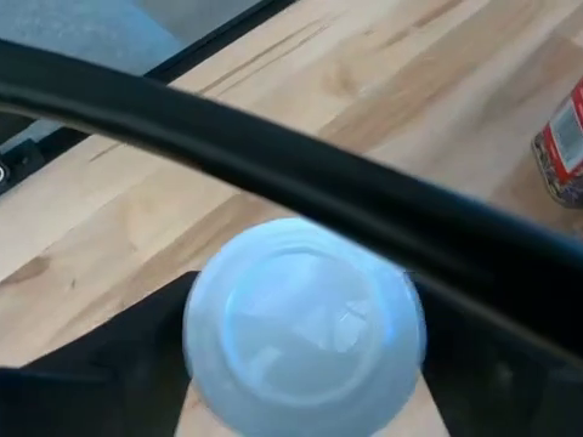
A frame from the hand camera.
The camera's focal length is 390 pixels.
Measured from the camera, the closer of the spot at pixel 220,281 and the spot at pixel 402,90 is the spot at pixel 220,281.
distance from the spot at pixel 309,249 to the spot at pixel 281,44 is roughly 22 centimeters
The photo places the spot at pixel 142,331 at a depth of 7 centimeters.
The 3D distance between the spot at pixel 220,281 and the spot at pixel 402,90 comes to 20 centimeters.
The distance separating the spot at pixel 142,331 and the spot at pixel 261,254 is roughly 3 centimeters.
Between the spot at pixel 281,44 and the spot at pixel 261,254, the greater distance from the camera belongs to the spot at pixel 281,44.
